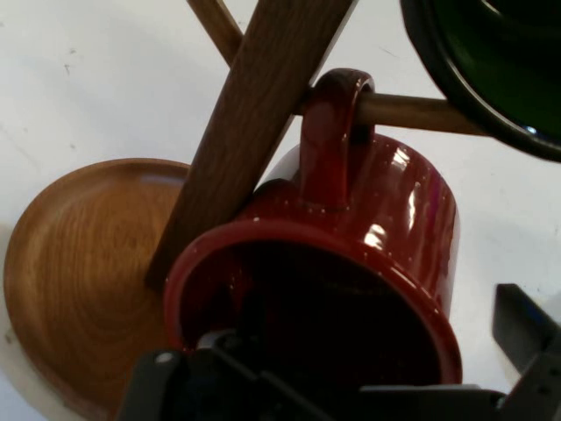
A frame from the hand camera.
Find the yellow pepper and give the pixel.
This image doesn't seem to have a yellow pepper in it.
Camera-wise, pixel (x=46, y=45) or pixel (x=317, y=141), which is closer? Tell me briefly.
Looks like pixel (x=317, y=141).
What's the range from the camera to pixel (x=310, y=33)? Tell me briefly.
14.5 cm, roughly.
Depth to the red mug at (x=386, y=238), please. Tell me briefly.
About 15.8 cm from the camera.
